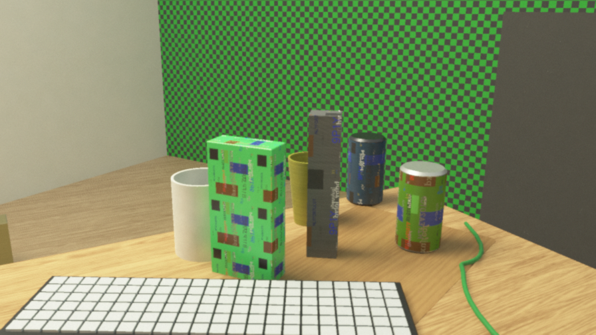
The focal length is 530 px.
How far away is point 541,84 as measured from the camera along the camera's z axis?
1.041 meters

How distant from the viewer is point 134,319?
1.843 feet

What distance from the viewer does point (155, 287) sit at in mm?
627

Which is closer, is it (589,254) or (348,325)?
(348,325)

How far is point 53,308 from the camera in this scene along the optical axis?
0.581 meters

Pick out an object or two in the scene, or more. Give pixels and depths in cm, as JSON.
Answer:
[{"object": "box", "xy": [247, 207], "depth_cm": 65.0}, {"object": "can", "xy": [420, 207], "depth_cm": 73.7}]

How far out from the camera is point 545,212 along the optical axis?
1.071m

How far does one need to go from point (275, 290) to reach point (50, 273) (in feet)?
1.003

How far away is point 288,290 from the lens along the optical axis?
0.623 meters

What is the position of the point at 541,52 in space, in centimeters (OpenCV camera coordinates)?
(47.4, -22.5, 103.3)

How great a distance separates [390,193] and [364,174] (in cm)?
11.5

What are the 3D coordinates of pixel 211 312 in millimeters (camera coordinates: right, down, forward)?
(-95, 158, 577)

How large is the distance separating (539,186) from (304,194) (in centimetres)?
53.9

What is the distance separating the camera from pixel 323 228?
730mm

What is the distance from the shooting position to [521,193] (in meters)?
1.116

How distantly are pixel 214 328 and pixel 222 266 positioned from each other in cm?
14.7

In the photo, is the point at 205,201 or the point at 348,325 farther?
the point at 205,201

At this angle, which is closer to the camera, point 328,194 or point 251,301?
point 251,301
